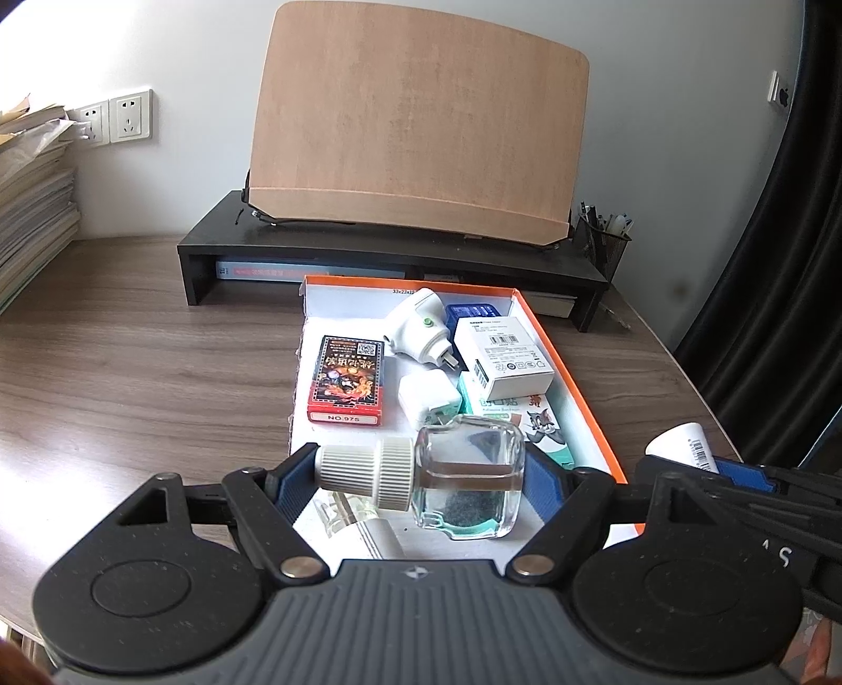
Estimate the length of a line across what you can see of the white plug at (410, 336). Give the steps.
Real size ≈ 5.5 cm
Opposite edges: (387, 342), (445, 327)
Size in pixels = sqrt((445 - 387)^2 + (342 - 327)^2) = 60 px
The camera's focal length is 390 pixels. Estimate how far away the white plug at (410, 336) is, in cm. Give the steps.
Distance from the camera = focal length * real size / size in pixels = 390 * 5.5 / 60 = 35.8 cm
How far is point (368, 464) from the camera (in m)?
0.128
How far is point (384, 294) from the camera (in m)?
0.398
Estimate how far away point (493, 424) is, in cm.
13.3
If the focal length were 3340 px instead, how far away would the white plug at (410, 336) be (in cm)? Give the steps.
Distance from the camera = focal length * real size / size in pixels = 3340 * 5.5 / 60 = 306.2 cm
